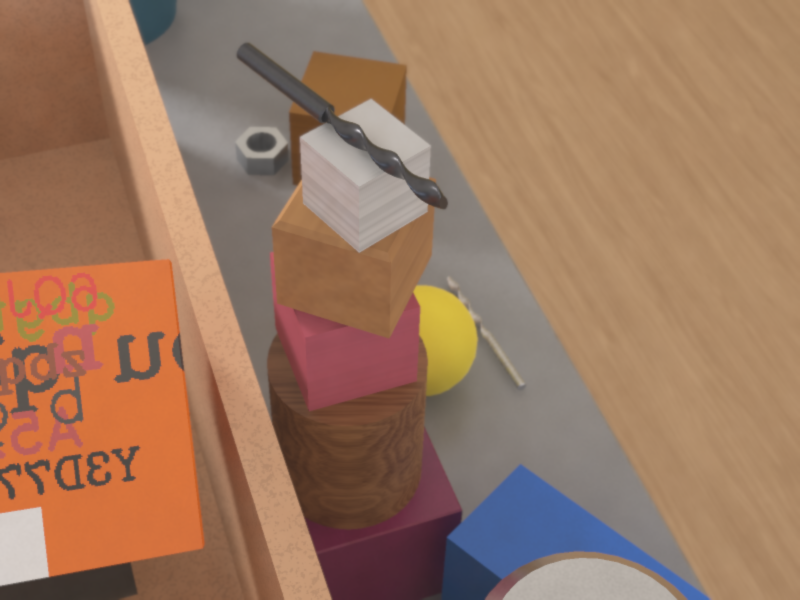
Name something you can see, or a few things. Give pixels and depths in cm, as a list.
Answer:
- cube (357, 179): 29.6 cm

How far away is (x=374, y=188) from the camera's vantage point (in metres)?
0.299

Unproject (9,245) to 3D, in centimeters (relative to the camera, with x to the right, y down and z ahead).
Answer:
(-15.5, -2.2, 52.7)

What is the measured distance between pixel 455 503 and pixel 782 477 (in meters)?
1.008

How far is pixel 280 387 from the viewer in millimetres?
361

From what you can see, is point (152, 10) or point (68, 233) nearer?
point (68, 233)

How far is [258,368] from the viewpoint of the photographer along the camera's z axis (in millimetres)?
492

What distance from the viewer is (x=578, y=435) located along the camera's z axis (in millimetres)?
476

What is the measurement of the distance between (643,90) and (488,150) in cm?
23.9

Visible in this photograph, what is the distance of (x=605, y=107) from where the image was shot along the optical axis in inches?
66.94

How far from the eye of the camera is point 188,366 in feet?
1.392

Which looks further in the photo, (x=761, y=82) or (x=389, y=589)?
(x=761, y=82)

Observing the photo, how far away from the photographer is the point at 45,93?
0.542m

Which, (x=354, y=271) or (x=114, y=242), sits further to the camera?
(x=114, y=242)

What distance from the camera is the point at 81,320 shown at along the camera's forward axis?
306 millimetres

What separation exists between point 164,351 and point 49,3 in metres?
0.249

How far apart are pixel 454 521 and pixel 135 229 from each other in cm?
20.5

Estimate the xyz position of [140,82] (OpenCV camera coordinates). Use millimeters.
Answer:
(-81, -68, 414)
